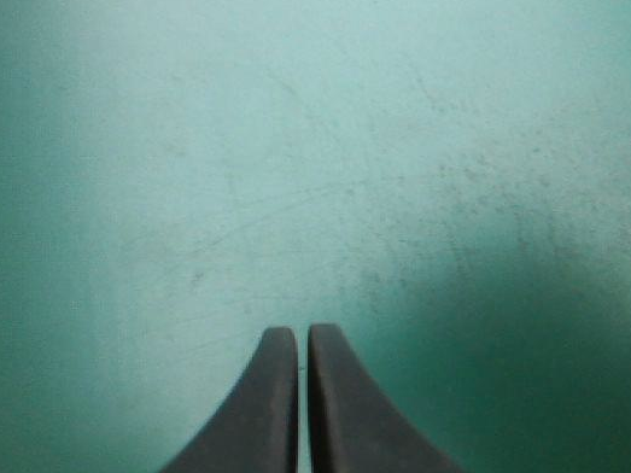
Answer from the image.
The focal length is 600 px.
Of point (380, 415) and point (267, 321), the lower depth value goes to point (380, 415).
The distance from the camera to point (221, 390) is 28.1 cm.
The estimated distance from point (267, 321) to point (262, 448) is 21.8 cm.
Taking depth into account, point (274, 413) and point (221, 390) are 20.6 cm apart.
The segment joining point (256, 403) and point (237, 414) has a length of 0.4 cm.
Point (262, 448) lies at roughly 7.6 cm from the camera.
